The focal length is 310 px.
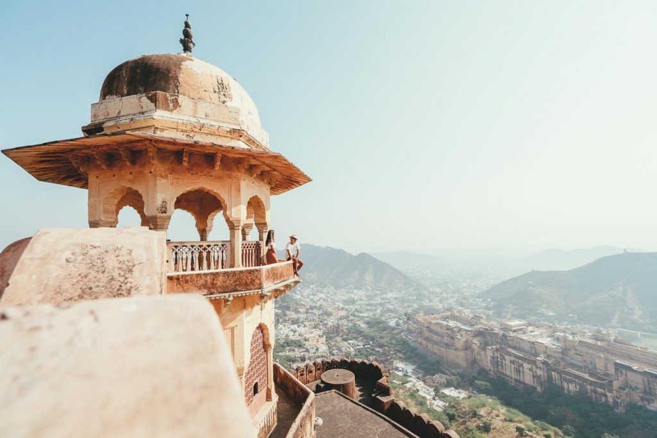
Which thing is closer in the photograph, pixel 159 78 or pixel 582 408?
pixel 159 78

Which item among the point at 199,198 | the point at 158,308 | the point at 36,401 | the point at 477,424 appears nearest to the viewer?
the point at 36,401

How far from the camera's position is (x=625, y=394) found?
47.0 metres

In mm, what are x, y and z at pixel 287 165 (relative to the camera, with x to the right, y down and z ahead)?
(-1183, -1565, 8977)

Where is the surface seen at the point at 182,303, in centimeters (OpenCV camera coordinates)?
(-53, 31, 112)

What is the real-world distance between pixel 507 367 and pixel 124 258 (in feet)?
246

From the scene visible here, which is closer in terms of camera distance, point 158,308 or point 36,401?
point 36,401

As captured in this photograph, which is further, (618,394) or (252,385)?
(618,394)

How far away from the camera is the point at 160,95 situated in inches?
325

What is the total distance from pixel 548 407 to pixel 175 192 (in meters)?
62.1

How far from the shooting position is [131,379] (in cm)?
89

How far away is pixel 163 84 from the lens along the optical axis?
336 inches

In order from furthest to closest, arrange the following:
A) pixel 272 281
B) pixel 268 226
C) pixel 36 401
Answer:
pixel 268 226, pixel 272 281, pixel 36 401

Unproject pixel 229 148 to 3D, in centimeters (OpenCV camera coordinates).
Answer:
(-239, -170, 746)

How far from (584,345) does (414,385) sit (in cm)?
3485

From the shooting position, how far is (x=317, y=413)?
11.6m

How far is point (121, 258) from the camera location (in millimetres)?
2037

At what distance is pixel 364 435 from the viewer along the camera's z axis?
10148 mm

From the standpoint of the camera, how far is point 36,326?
82 cm

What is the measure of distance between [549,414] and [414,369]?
1169 inches

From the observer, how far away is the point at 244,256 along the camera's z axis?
8859mm

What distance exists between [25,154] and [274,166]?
5.80 m

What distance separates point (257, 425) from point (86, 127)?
9.45 m
